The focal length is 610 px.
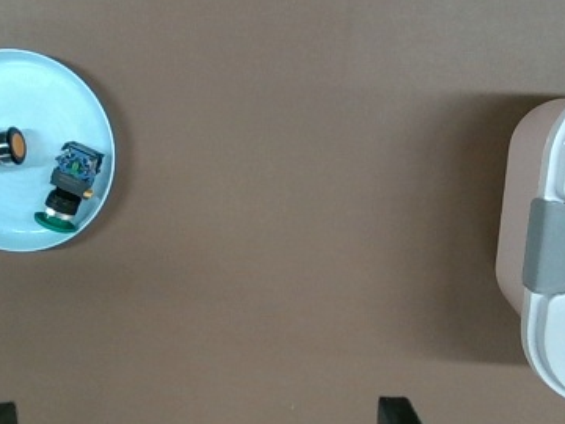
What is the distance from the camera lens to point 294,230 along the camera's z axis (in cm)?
57.4

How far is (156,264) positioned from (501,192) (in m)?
0.329

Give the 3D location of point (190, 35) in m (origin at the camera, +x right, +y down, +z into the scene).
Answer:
(-0.083, -0.159, 0.534)

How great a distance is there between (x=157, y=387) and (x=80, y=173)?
22.7cm

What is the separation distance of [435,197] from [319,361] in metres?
0.194

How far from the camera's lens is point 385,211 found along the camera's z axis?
57.3cm

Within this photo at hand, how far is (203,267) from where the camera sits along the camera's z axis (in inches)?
22.82

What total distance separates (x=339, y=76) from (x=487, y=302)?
25.6cm

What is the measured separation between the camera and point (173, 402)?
608 millimetres

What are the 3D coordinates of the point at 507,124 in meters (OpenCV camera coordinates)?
(0.202, -0.079, 0.560)

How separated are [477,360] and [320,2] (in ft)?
1.212

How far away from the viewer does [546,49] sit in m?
0.547

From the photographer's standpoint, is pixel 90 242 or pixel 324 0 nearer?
pixel 324 0

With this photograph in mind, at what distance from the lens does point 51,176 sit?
0.532 m

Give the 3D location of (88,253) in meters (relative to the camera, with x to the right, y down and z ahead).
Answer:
(-0.186, 0.040, 0.574)

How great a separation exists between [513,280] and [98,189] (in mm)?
365

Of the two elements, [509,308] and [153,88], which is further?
[509,308]

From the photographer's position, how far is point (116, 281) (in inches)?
22.86

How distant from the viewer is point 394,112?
554 millimetres

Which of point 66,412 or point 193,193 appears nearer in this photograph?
point 193,193

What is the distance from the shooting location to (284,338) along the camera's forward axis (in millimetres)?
597
